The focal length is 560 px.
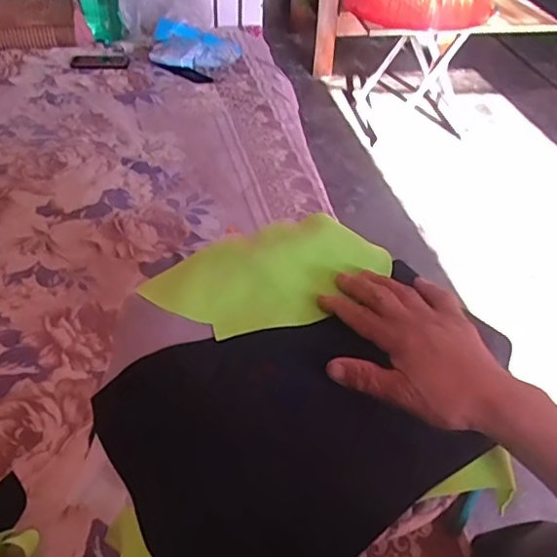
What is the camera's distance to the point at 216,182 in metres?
1.000

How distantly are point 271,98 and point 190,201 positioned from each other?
41.7 cm

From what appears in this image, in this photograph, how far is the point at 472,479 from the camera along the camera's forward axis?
343 mm

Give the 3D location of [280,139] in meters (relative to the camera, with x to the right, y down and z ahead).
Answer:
(0.005, -0.282, 1.133)

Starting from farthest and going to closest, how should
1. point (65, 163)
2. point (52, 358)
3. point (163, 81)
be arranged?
point (163, 81) > point (65, 163) > point (52, 358)

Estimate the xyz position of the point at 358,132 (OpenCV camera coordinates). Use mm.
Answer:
(334, -605, 2320)

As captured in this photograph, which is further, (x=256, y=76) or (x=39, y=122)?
(x=256, y=76)

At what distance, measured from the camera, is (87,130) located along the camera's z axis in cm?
112.2

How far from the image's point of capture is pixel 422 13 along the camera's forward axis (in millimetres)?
1788

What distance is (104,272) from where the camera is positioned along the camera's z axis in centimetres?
83.9

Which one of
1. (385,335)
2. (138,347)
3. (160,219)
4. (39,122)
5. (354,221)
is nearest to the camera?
(385,335)

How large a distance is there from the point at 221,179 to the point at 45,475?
0.584 m

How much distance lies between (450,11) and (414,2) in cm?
13.0

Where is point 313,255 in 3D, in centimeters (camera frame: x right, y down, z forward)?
(2.9, -1.9, 46.7)

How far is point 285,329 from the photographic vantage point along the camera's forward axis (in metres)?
0.415

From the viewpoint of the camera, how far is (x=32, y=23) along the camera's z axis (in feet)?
4.394

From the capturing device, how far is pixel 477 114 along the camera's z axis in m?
2.386

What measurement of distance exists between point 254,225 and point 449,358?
0.607 meters

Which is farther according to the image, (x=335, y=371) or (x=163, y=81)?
(x=163, y=81)

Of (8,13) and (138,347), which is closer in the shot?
(138,347)

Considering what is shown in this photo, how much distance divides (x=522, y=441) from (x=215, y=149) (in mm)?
868

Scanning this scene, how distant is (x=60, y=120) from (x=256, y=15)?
2.179 feet

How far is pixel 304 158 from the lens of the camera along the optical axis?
1.095m
